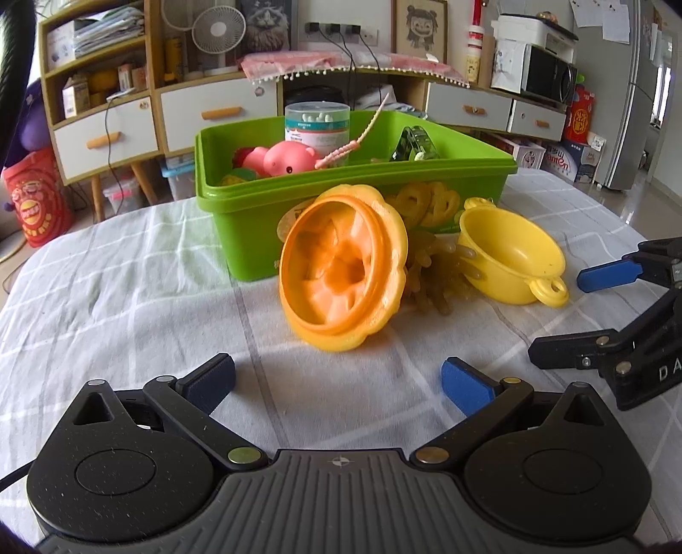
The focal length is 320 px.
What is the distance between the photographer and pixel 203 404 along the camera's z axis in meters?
0.105

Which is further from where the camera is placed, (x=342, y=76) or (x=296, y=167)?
(x=342, y=76)

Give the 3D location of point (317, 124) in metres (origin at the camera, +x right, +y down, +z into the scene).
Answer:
(-0.021, -0.152, 0.269)

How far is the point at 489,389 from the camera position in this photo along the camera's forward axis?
0.097 m

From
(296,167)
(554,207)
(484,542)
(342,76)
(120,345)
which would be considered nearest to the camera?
(484,542)

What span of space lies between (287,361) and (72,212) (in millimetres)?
1326

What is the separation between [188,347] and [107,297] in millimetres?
89

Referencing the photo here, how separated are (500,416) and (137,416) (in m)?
0.107

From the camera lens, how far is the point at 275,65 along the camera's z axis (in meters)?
0.782

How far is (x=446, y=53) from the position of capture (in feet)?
3.698

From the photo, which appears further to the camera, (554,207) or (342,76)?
(342,76)

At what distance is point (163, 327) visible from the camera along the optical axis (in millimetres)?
165

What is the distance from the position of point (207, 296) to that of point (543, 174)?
53.4cm

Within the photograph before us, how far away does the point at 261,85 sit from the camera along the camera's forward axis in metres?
0.805

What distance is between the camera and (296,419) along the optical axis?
13.1 centimetres

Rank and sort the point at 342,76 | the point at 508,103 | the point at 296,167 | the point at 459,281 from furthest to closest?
the point at 508,103, the point at 342,76, the point at 296,167, the point at 459,281

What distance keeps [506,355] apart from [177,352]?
0.587 ft

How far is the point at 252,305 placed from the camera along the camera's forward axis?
0.592 feet

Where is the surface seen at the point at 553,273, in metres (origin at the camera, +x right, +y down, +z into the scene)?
(0.128, -0.009, 0.159)

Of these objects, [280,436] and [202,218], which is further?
[202,218]

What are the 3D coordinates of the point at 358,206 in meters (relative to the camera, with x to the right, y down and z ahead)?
(0.008, -0.037, 0.141)

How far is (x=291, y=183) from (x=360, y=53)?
1042mm

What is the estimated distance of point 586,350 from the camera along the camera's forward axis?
0.115 meters
